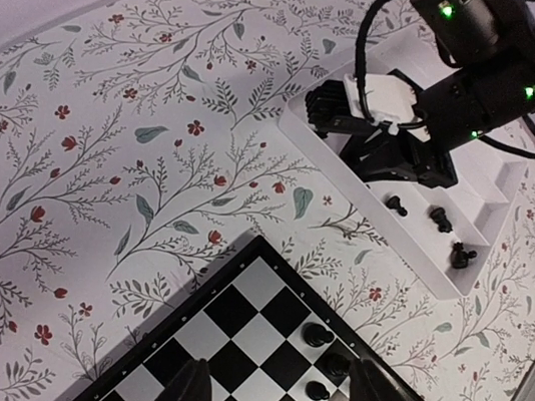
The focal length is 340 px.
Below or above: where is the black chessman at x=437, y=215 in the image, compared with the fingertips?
Above.

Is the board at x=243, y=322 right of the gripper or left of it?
Left.

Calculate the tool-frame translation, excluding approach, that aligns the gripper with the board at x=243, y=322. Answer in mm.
Left by 29 mm and down by 108 mm.

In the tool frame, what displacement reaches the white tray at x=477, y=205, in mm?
Right by 248 mm, down by 80 mm and forward by 283 mm.

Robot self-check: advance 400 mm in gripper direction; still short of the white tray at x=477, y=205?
No.

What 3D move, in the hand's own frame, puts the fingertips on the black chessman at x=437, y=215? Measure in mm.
Right by 173 mm, down by 76 mm and forward by 249 mm.

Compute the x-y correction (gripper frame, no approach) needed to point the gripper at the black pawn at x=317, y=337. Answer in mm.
Right by 30 mm and down by 125 mm.

